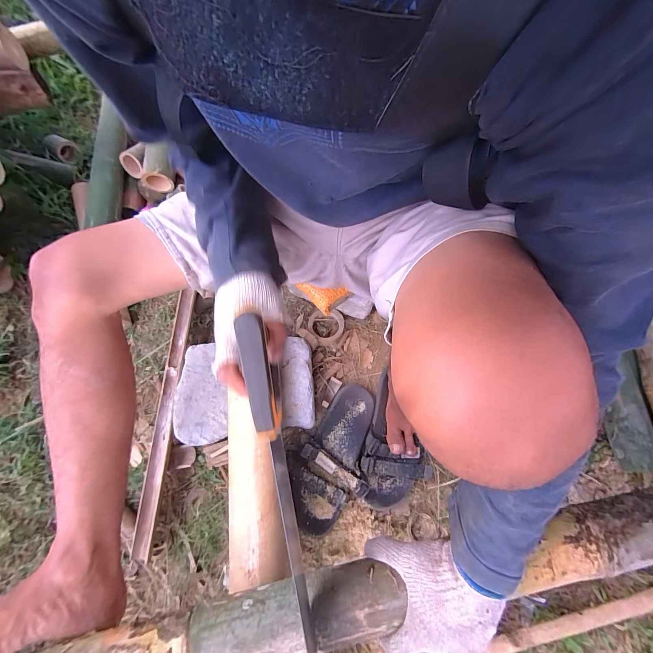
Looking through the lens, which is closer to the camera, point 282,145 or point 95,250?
point 282,145

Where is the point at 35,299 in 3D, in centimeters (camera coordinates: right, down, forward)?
(-36.9, -3.4, 39.7)

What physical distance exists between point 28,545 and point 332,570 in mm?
568

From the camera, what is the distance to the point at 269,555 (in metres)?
0.44

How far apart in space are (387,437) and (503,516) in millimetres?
321

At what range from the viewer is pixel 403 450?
23.93 inches

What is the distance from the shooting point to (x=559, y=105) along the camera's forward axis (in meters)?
0.14

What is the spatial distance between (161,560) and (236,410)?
1.144ft

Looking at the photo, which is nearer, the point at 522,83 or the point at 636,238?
the point at 522,83

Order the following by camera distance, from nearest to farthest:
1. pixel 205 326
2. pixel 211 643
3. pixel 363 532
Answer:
pixel 211 643, pixel 363 532, pixel 205 326

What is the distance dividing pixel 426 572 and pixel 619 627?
0.48 metres

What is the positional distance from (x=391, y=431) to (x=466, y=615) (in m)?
0.31

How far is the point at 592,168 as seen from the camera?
154mm

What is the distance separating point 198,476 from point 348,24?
27.49 inches

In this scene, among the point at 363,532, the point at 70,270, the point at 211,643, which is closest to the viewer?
the point at 211,643

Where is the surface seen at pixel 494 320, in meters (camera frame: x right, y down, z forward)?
(0.082, -0.003, 0.154)

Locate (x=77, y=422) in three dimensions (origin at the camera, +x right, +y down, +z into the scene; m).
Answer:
(-0.326, 0.126, 0.408)

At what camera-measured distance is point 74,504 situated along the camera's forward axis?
405 mm

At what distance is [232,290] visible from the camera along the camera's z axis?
0.33 meters

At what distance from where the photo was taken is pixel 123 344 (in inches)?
17.86

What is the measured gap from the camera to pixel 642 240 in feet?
0.55

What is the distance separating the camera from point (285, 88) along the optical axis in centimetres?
17.1

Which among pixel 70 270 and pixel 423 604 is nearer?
pixel 423 604
